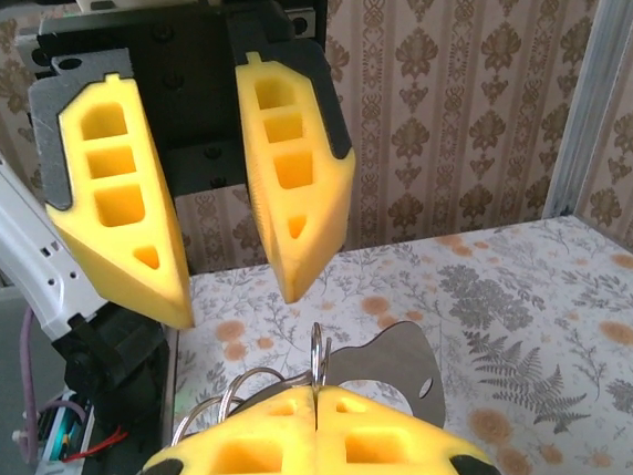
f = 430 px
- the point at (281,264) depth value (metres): 0.10
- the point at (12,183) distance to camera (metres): 0.37
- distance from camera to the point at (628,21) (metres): 0.68
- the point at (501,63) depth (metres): 0.70
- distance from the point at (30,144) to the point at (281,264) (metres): 0.66
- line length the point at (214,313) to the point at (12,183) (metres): 0.31
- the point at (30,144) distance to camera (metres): 0.61
